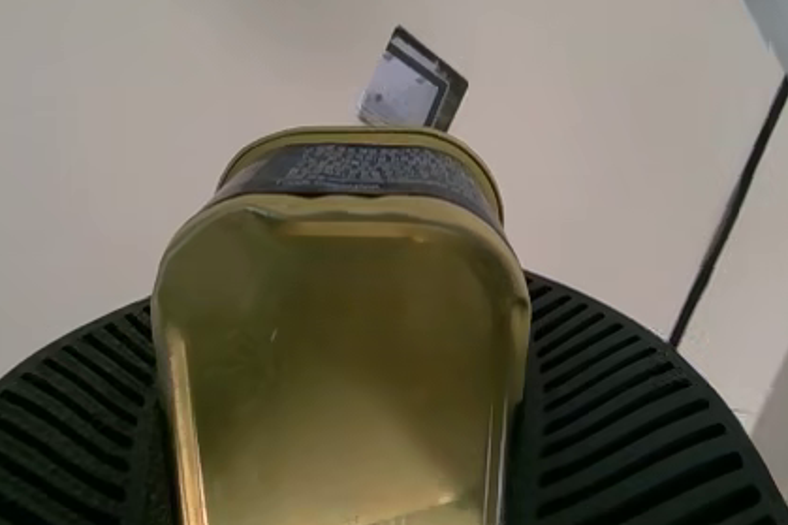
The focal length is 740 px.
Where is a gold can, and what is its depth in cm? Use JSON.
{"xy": [292, 373], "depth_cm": 10.0}
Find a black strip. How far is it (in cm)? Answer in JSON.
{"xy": [702, 279], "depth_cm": 68.2}
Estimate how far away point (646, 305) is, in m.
0.626
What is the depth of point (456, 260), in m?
0.095
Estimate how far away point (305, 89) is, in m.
0.346
